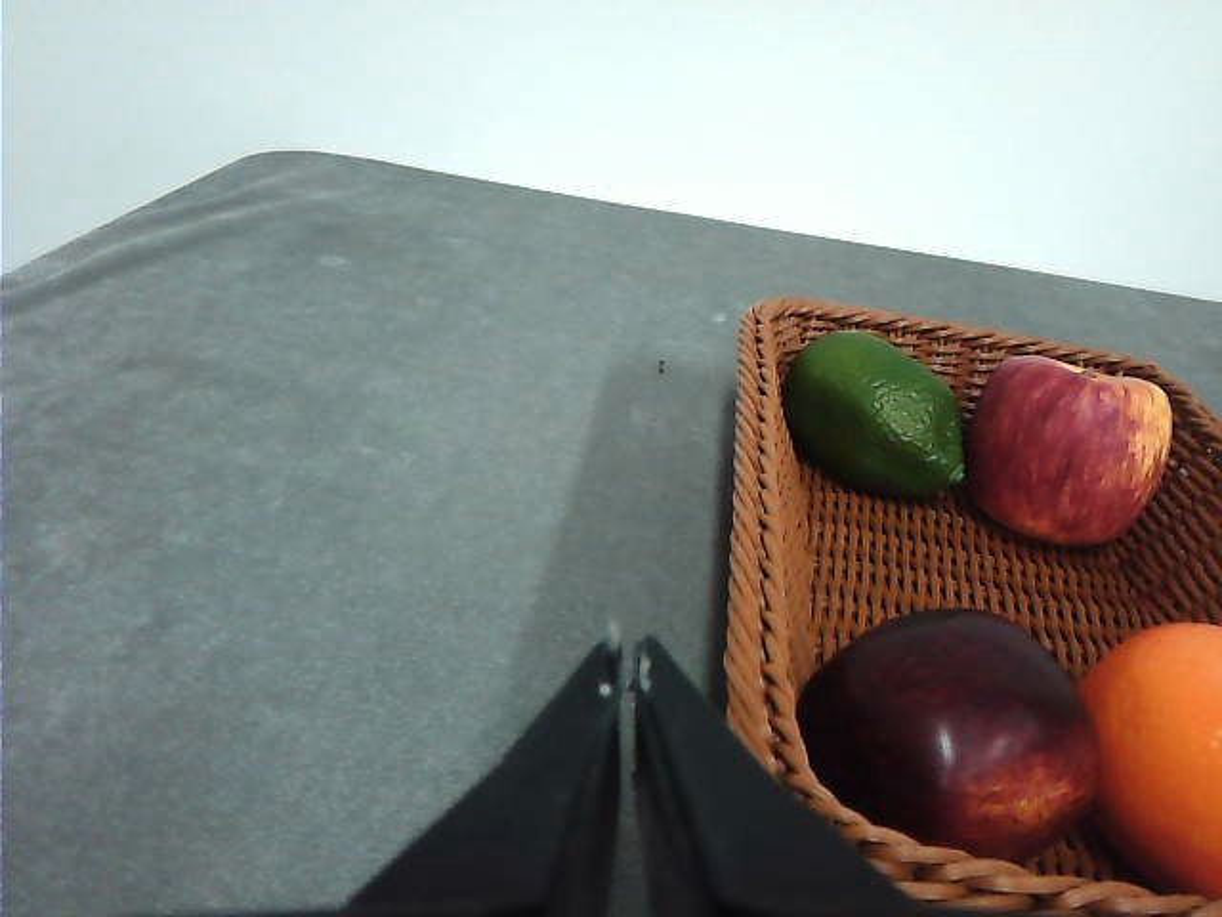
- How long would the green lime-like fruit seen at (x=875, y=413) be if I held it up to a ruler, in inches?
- 3.3 inches
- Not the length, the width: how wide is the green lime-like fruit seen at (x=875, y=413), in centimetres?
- 5.8 centimetres
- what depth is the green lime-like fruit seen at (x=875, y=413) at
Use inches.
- 13.5 inches
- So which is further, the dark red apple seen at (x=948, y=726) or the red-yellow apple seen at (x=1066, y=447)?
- the red-yellow apple
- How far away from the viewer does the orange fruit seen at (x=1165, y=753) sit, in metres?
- 0.203 metres
